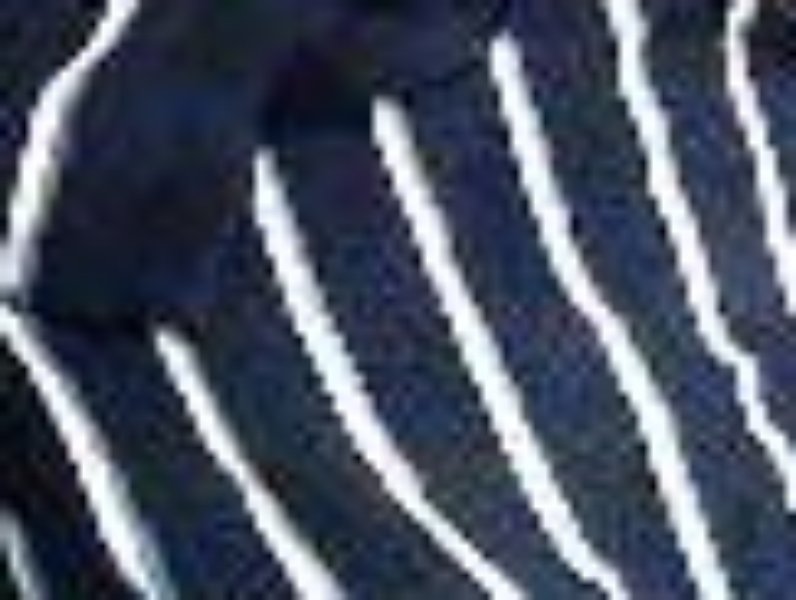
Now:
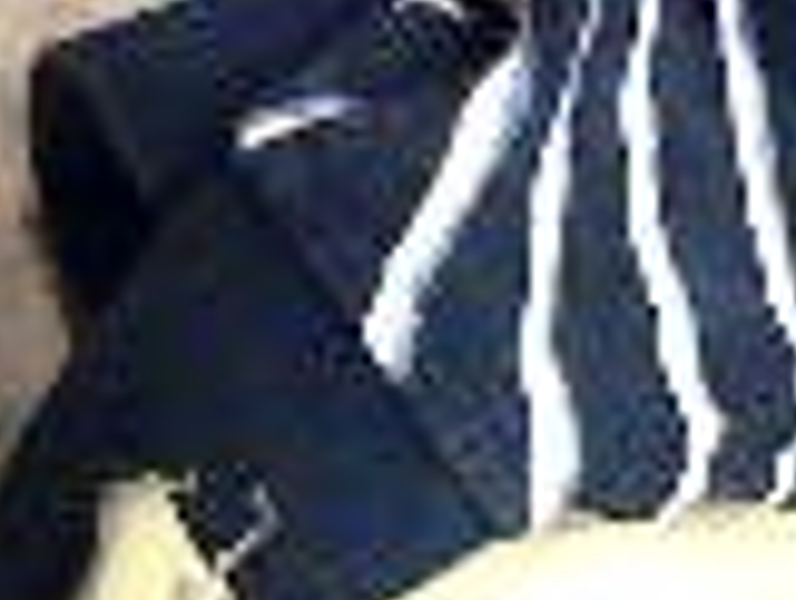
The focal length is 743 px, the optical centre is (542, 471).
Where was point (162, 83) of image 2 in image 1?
moved
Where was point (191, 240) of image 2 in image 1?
moved
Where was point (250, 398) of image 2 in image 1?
moved
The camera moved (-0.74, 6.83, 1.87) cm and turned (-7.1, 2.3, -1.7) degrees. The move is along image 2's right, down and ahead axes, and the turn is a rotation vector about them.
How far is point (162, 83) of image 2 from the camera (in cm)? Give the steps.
In image 1: it moved, so can't triangulate
Estimated depth ~ 8.1 cm
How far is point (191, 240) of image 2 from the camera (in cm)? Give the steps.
In image 1: it moved, so can't triangulate
Estimated depth ~ 7.8 cm
